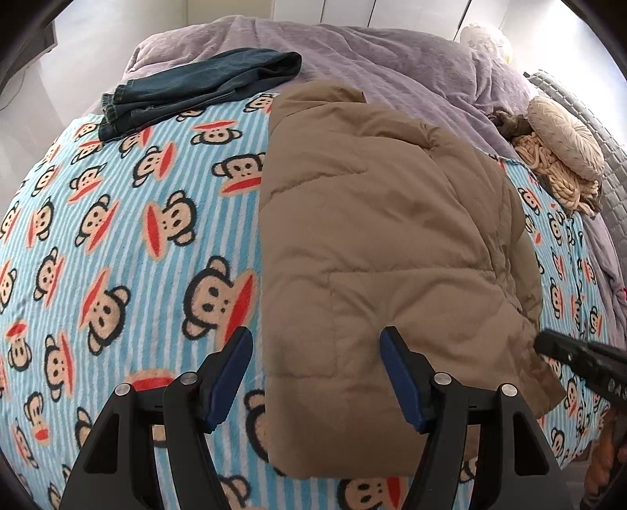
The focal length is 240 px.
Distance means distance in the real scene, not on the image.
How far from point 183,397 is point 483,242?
186 millimetres

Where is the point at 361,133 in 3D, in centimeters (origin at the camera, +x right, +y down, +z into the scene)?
(3.8, -10.9, 17.3)

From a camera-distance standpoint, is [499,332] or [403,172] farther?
[403,172]

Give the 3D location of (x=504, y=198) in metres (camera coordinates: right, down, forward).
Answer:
(0.160, -0.058, 0.151)

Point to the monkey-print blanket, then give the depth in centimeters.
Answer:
(129, 220), 22.3 centimeters

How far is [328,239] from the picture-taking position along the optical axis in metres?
0.139

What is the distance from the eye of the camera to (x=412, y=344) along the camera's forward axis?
0.113 m

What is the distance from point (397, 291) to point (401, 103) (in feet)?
1.861

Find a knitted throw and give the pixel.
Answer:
(557,177)

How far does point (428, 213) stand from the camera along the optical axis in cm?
13.8

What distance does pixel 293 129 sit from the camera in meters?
0.186

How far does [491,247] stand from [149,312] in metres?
0.296

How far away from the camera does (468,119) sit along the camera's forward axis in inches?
21.08

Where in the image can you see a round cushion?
(564, 141)

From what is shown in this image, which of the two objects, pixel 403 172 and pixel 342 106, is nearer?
pixel 403 172

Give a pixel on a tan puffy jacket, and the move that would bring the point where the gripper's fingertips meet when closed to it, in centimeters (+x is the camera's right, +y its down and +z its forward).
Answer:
[376, 243], offset (3.5, -4.8, 0.4)

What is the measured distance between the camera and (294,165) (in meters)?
0.171

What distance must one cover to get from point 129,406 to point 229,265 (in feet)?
0.598

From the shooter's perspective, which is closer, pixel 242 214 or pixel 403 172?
pixel 403 172

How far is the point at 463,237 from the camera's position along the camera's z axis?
13.7 cm

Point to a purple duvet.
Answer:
(392, 63)

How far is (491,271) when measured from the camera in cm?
13.7
